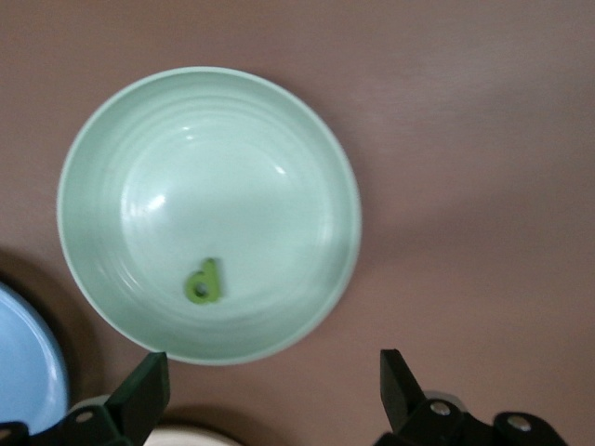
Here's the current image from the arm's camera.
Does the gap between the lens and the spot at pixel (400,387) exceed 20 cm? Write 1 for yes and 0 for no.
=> 0
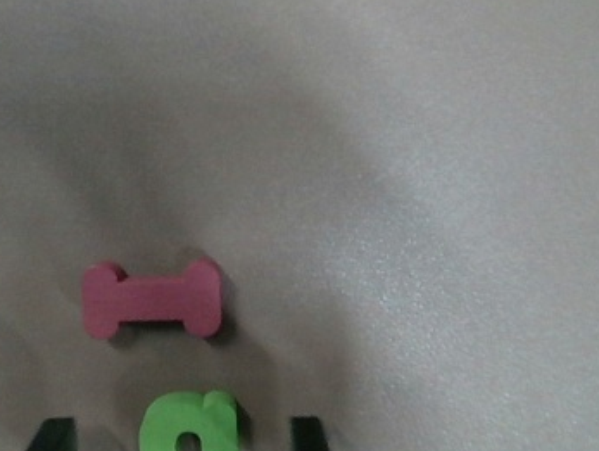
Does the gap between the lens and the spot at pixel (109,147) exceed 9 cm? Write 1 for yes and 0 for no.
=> 1
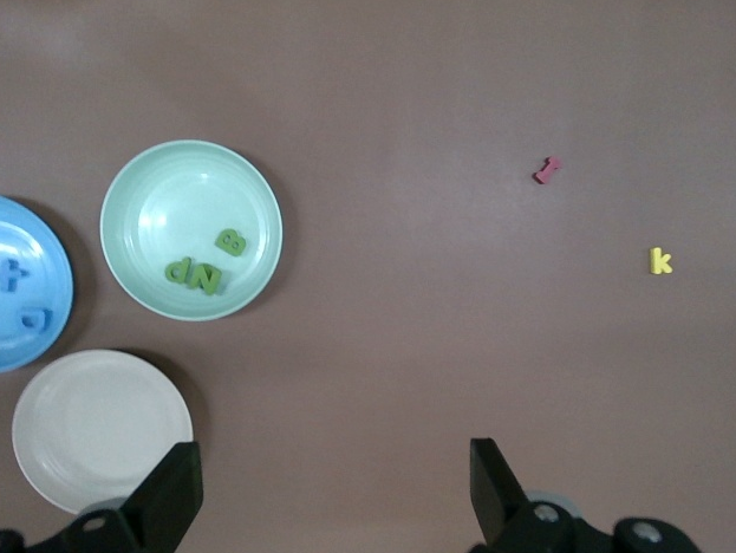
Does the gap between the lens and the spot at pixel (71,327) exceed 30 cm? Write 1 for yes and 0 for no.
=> 1
